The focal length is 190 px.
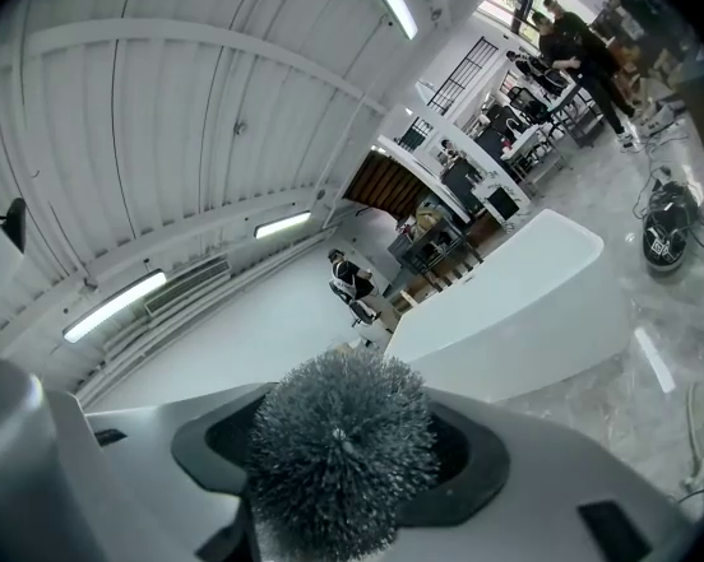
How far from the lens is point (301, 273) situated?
3760 mm

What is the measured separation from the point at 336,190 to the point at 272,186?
150.7 cm

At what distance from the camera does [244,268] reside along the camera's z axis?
3.08 m

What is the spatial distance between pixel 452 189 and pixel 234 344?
4313 mm

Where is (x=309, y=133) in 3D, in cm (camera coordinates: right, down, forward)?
(-51.9, -192.0, 211.6)

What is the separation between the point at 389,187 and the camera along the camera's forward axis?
4.05 meters

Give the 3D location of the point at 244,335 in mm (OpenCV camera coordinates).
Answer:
(-1644, 839, 2623)

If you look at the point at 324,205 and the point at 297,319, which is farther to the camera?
the point at 324,205

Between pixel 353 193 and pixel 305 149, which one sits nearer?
pixel 305 149

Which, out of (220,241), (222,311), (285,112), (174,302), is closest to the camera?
(285,112)

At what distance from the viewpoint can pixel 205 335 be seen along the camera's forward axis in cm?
232.9

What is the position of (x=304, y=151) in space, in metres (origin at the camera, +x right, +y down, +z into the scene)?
(-0.626, -1.789, 2.314)

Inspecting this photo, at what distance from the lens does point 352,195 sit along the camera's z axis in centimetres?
405.4

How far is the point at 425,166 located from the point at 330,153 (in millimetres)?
2224

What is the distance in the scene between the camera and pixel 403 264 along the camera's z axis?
3601 millimetres

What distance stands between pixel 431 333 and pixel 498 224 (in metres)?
2.64

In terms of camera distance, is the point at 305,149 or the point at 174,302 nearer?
the point at 174,302

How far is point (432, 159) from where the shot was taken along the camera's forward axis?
3.67 meters

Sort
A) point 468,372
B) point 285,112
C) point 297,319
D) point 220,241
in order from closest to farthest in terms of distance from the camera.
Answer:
1. point 468,372
2. point 285,112
3. point 220,241
4. point 297,319

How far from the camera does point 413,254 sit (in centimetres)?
332.0

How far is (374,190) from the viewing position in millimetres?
4051

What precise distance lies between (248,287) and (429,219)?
3.26 metres

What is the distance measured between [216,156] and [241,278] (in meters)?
1.76
